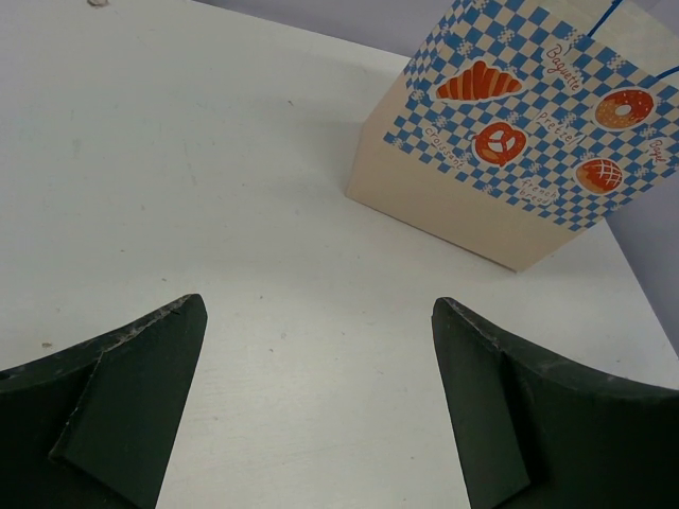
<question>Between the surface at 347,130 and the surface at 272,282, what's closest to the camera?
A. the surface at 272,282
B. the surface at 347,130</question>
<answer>A.</answer>
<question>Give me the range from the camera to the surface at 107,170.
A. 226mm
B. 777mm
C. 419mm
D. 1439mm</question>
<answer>C.</answer>
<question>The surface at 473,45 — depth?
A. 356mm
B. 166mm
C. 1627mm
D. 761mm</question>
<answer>A.</answer>
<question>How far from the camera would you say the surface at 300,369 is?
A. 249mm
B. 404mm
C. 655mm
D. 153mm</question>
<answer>B.</answer>
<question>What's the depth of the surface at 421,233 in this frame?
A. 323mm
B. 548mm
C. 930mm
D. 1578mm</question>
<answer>B.</answer>
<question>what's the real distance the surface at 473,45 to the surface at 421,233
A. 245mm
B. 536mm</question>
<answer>A.</answer>
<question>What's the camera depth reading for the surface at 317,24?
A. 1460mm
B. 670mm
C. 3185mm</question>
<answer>B.</answer>
